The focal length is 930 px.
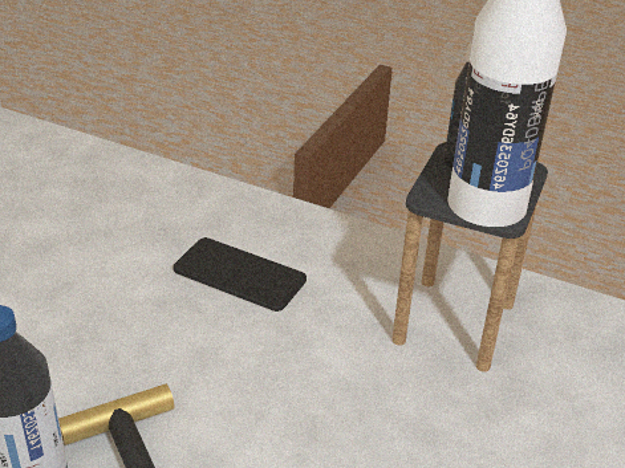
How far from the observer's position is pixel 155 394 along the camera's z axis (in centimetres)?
90.6

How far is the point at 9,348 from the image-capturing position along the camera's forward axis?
73.9cm

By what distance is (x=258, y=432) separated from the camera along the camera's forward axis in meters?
0.907

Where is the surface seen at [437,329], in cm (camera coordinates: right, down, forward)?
(13.9, 10.6, 103.5)

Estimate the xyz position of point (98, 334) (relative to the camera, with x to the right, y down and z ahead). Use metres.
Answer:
(-0.233, 0.110, 1.007)

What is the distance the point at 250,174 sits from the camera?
278.7 cm

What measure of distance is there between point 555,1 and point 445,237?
1828 millimetres

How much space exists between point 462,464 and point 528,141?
312 mm

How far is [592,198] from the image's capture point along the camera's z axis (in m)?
2.754

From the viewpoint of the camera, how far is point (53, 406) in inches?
31.31

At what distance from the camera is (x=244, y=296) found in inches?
41.60

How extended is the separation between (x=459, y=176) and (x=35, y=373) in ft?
1.365

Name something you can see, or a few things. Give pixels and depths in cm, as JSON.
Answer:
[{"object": "bottle", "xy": [16, 411], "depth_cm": 75.4}, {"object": "phone", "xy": [240, 273], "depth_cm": 108.6}, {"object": "hammer", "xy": [137, 459], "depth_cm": 84.3}]

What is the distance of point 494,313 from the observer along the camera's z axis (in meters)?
0.936
